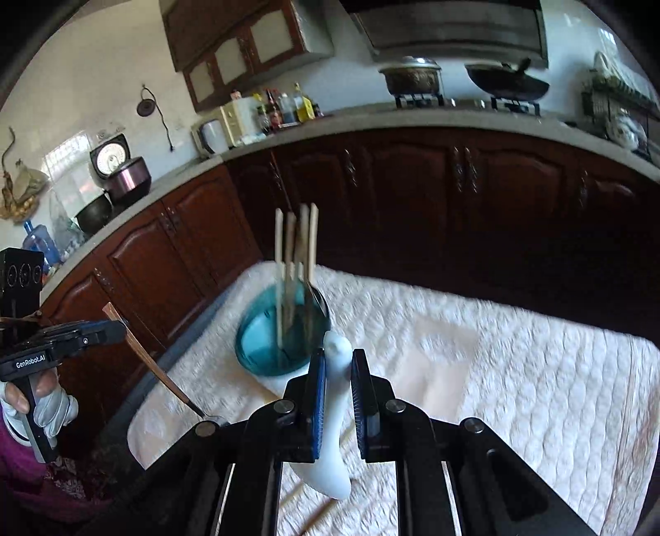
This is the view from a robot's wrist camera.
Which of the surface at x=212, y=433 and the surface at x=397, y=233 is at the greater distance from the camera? surface at x=397, y=233
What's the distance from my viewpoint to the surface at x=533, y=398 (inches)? 9
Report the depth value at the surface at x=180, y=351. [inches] 49
